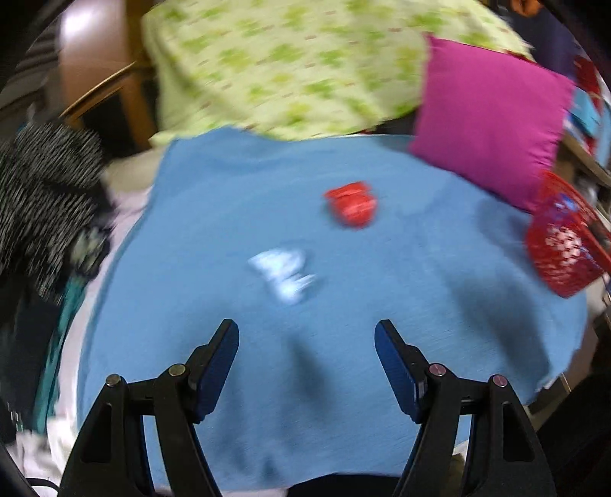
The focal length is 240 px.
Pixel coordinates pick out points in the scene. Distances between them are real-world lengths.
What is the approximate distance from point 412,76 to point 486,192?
0.489 meters

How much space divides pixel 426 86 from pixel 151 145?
3.131 feet

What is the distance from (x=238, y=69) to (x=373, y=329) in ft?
3.205

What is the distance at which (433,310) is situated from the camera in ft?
0.755

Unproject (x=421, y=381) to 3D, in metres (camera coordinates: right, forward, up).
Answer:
(0.040, 0.067, -0.041)

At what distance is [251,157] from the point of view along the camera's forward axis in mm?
542

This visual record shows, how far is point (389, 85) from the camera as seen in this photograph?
2.113 feet

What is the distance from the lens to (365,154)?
54.4 cm

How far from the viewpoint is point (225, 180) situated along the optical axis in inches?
19.46

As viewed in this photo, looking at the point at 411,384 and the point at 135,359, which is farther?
the point at 135,359

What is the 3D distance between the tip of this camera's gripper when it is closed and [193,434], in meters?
0.089

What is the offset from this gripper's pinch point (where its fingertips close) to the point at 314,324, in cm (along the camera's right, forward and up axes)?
(1.0, 10.8, -2.8)

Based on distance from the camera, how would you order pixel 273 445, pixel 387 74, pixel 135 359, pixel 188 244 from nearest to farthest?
pixel 273 445 < pixel 135 359 < pixel 188 244 < pixel 387 74

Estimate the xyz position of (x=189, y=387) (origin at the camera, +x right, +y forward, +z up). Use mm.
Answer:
(-40, 65, -43)

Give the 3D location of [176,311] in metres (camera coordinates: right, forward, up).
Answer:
(-0.165, 0.264, -0.061)

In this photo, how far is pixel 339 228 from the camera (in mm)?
339

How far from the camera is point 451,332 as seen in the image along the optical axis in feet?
0.682

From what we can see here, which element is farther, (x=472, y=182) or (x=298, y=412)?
(x=472, y=182)

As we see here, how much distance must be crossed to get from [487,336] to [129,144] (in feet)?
3.856

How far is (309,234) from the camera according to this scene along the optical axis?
1.098 ft

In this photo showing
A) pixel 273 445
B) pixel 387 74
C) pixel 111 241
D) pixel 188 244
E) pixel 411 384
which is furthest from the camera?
pixel 387 74

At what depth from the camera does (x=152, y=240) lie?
373 mm

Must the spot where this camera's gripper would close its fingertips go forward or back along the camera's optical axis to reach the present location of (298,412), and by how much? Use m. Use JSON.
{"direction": "forward", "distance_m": 0.047}

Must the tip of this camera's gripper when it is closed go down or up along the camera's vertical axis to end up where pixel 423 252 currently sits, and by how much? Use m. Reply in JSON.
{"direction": "up", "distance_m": 0.049}

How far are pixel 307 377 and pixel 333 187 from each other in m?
0.337

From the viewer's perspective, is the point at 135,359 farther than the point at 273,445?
Yes

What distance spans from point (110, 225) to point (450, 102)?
0.864 metres
